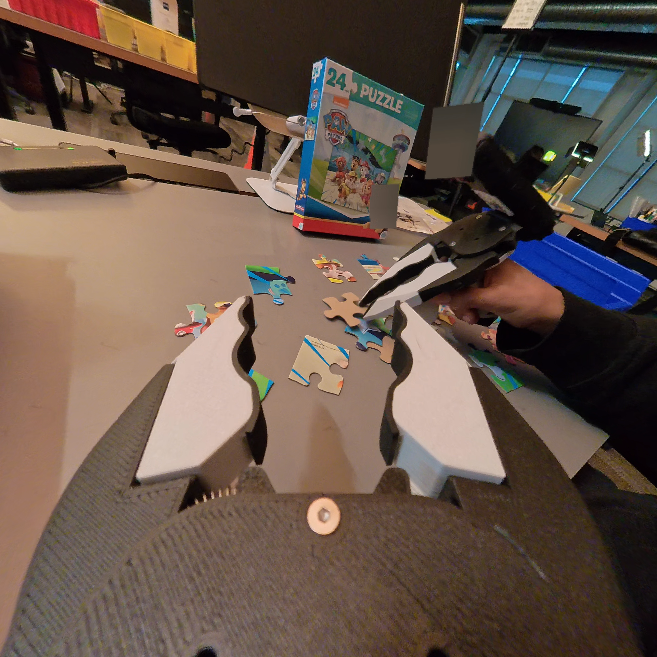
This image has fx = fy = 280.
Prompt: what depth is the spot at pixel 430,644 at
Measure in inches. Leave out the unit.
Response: 1.5

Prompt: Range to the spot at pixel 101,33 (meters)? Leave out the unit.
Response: 1.126

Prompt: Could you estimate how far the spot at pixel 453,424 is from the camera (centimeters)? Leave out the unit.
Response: 7.2

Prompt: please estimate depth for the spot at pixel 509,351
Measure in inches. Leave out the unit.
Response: 12.1

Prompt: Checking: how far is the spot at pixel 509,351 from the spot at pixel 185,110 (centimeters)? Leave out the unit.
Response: 232.1

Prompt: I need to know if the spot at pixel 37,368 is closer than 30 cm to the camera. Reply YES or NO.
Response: YES

